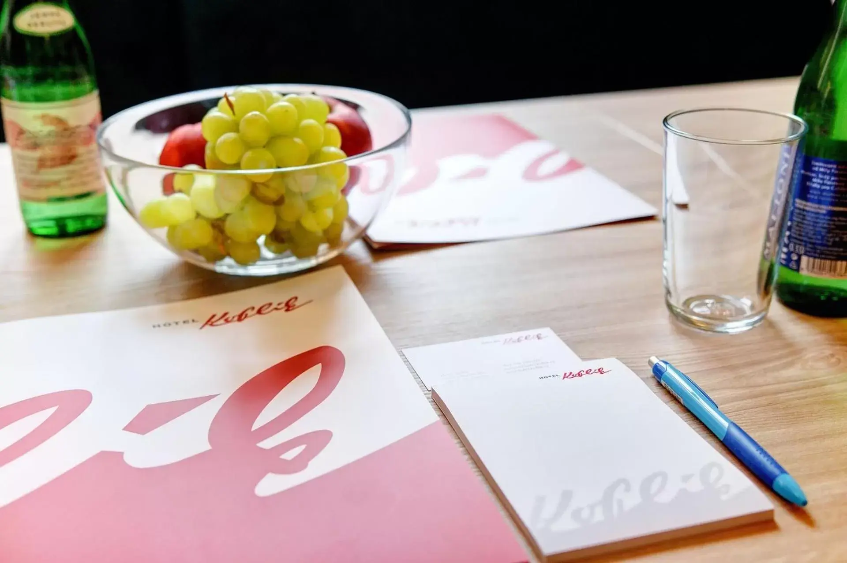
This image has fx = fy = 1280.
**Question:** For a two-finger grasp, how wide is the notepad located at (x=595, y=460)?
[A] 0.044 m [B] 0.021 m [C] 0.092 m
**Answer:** [C]

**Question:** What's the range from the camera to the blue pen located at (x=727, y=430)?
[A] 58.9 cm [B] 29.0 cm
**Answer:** [A]

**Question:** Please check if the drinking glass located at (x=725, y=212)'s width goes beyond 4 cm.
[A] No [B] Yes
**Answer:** [B]

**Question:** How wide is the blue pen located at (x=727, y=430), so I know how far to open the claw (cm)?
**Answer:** 1.1 cm

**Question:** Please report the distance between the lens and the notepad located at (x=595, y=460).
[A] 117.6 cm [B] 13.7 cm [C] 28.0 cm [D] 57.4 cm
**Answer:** [D]

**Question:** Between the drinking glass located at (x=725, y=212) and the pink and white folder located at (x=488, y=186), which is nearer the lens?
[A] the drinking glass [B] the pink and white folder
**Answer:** [A]

